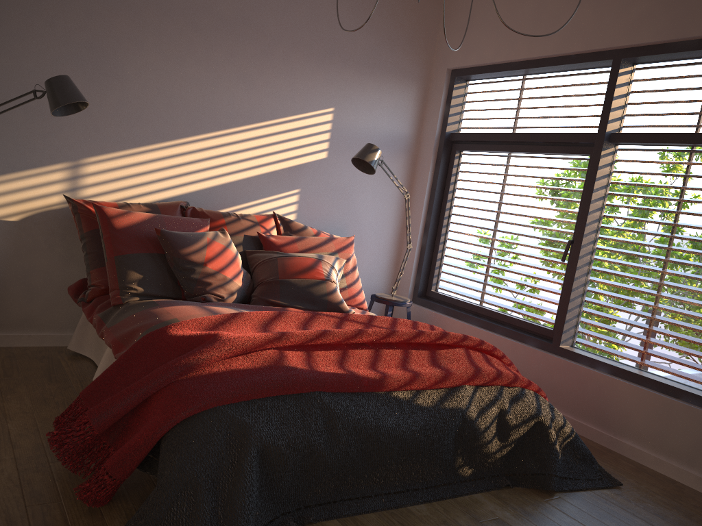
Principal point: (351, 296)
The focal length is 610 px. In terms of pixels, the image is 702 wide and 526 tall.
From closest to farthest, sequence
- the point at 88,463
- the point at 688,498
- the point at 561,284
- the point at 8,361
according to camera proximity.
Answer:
the point at 88,463
the point at 688,498
the point at 8,361
the point at 561,284

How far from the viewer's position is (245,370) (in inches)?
91.7

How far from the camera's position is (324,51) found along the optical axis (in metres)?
4.48

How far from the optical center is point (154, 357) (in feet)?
8.17

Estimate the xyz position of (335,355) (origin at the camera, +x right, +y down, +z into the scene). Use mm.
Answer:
(-67, 257, 2651)

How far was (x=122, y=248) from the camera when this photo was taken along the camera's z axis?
3.35 metres

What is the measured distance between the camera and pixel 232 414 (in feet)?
7.04

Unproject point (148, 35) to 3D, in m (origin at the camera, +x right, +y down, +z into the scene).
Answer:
(-1.27, -1.63, 3.81)

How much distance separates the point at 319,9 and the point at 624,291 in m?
2.87

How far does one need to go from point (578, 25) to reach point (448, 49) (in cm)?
123

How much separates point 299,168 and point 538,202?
5.80ft

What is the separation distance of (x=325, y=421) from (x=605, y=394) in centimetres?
210

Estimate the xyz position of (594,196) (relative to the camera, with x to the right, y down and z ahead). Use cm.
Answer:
(154, -63, 383)

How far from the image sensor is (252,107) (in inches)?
168

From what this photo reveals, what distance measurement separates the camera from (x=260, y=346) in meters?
2.41

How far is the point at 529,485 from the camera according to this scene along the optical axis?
289 centimetres

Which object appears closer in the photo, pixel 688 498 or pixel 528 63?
pixel 688 498

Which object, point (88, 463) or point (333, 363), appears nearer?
point (88, 463)

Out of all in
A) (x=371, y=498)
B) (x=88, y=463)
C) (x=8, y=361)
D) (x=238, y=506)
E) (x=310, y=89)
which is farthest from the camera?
(x=310, y=89)

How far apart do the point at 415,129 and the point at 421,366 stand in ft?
9.39

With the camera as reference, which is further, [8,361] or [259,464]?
[8,361]

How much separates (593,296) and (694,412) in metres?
0.98

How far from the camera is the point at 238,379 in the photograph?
7.46ft
